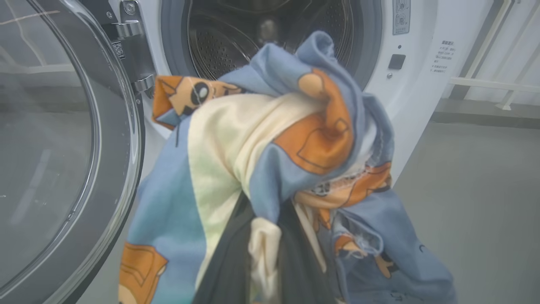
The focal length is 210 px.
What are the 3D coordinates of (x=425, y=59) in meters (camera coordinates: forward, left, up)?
(0.302, -0.233, 0.131)

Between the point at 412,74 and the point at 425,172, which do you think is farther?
the point at 425,172

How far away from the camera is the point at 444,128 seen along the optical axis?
1133 millimetres

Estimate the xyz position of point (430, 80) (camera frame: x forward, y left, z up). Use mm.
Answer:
(319, -254, 105)

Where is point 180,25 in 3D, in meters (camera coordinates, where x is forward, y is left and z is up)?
(0.277, 0.119, 0.165)

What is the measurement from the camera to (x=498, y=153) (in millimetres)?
934

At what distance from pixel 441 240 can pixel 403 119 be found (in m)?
0.439

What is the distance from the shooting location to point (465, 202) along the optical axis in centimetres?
67.6

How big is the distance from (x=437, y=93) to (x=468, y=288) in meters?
0.472

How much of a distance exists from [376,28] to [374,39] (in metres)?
0.015

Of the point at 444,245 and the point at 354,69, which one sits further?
the point at 444,245

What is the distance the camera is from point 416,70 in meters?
0.315

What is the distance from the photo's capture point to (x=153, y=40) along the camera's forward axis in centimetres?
28.4

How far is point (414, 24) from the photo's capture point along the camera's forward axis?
286mm

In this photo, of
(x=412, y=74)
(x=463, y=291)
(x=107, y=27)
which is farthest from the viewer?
(x=463, y=291)

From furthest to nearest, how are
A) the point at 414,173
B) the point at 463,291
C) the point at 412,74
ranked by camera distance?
the point at 414,173 → the point at 463,291 → the point at 412,74

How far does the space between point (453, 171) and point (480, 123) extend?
2.152 feet

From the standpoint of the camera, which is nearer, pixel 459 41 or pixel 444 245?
pixel 459 41

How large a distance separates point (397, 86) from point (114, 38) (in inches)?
16.27

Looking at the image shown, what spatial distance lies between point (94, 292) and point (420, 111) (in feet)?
2.414

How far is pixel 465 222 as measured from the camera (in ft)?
1.993

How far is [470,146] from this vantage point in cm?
97.5

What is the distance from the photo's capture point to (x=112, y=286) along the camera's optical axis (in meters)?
0.427
